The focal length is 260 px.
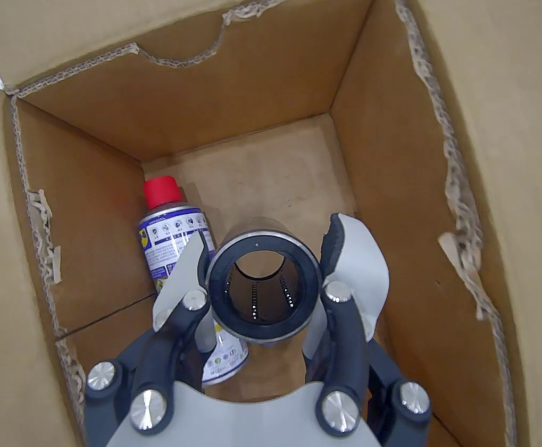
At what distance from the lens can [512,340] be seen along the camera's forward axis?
0.11 metres

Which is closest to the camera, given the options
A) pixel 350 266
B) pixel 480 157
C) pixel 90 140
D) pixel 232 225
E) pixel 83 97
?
pixel 350 266

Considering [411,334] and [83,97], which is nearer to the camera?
[83,97]

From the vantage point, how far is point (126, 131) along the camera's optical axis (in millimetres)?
204

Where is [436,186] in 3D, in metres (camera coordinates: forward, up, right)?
(0.138, 0.020, 0.088)

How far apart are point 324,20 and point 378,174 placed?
0.11m

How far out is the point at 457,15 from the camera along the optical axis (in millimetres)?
115

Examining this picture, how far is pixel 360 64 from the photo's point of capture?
0.607ft

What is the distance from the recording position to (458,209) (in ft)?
0.41

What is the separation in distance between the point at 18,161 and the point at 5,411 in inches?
5.67

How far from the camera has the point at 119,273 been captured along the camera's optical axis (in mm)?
193

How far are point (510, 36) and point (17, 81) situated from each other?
0.25 metres

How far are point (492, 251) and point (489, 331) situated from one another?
42 mm

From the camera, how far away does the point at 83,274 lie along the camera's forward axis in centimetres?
15.7

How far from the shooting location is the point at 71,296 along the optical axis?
14.2cm

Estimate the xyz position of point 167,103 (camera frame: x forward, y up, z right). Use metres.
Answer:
(0.186, 0.090, -0.078)

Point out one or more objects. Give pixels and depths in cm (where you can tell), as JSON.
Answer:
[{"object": "hollow metal cylinder", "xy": [265, 288]}, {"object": "spray can", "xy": [173, 226], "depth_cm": 21.6}]

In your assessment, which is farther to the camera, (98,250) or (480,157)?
(98,250)
